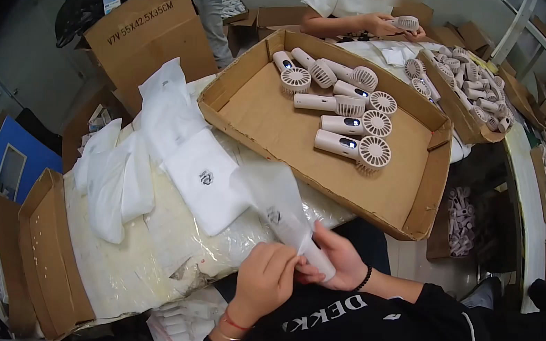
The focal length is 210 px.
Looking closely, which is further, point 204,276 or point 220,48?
point 220,48

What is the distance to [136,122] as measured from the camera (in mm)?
461

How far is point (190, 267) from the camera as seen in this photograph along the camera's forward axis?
1.055ft

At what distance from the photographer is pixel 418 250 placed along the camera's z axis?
941mm

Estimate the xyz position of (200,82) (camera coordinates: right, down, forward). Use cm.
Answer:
(-18.1, -22.0, 47.8)

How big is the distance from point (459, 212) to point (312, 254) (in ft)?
3.417

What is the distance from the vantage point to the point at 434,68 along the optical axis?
1.314 feet

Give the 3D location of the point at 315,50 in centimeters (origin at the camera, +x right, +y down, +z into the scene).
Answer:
(9.7, -29.2, 44.7)

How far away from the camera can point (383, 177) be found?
0.364m

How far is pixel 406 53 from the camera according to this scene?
48.1 centimetres

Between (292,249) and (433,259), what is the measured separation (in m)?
1.056

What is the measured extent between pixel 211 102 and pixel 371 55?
1.518 feet

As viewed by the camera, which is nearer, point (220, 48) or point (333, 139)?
point (333, 139)

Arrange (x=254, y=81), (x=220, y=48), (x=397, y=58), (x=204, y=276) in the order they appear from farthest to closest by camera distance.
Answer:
(x=220, y=48) → (x=397, y=58) → (x=254, y=81) → (x=204, y=276)

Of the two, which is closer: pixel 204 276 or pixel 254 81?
pixel 204 276

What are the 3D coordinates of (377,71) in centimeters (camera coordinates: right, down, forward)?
(22.6, -22.4, 39.2)

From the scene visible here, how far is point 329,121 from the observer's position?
383 mm

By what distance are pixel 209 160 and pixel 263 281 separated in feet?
0.790

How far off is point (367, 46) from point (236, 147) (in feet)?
1.659

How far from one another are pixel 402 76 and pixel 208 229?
2.033 ft

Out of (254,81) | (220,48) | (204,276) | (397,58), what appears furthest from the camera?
(220,48)

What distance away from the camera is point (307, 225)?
0.952ft

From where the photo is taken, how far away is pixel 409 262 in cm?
92.7
